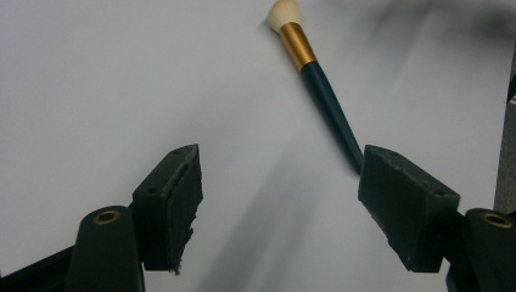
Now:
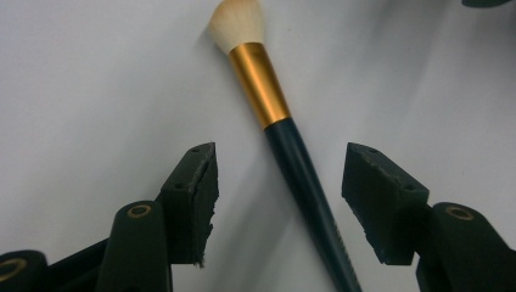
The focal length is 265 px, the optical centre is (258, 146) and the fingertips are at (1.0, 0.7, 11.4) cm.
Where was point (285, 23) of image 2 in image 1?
[313, 21]
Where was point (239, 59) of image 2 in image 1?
[286, 30]
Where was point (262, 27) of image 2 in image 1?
[299, 17]
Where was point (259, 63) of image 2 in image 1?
[298, 33]
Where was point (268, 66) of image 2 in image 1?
[303, 36]
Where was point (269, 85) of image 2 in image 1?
[303, 43]
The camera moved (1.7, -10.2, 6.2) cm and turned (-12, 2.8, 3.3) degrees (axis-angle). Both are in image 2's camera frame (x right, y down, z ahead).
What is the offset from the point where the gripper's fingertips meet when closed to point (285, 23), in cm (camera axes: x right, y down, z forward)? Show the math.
Same point in image 1: (313, 21)
Lens distortion: small
With the camera's turn undone = (313, 21) rotated by (12, -2.8, -3.3) degrees = (296, -57)
Shift in y = -57 - 23 = -80 px
Pixels from centre = -57 - 146 = -203 px
Depth = (focal length * move down - pixels from centre * move ahead) / shift = (265 * (-10.2) - (-203) * 6.2) / (-80) = (-2703 - (-1258.6)) / (-80) = -1444.4 / (-80) = 18.1 cm
Right of the camera = (x - centre x) * depth / focal length = (285 - 258) * 18.1 / 265 = 1.8 cm
Down from the camera = (y - centre y) * depth / focal length = (23 - 146) * 18.1 / 265 = -8.4 cm
Offset = (right, down, depth) - fingertips = (1.8, -8.4, 18.1) - (1.0, 0.7, 11.4) = (0.8, -9.1, 6.7) cm
Between the fingers? no
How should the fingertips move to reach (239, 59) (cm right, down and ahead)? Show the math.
Same point in image 1: (286, 30)
Lens distortion: small
With the camera's turn undone = (286, 30) rotated by (12, -2.8, -3.3) degrees = (266, -45)
Shift in y = -45 - 59 = -104 px
Pixels from centre = -45 - 146 = -191 px
Depth = (focal length * move down - pixels from centre * move ahead) / shift = (265 * (-10.2) - (-191) * 6.2) / (-104) = (-2703 - (-1184.2)) / (-104) = -1518.8 / (-104) = 14.6 cm
Right of the camera = (x - centre x) * depth / focal length = (239 - 258) * 14.6 / 265 = -1.0 cm
Down from the camera = (y - centre y) * depth / focal length = (59 - 146) * 14.6 / 265 = -4.8 cm
Offset = (right, down, depth) - fingertips = (-1.0, -4.8, 14.6) - (1.0, 0.7, 11.4) = (-2.0, -5.5, 3.2) cm
Between the fingers? no
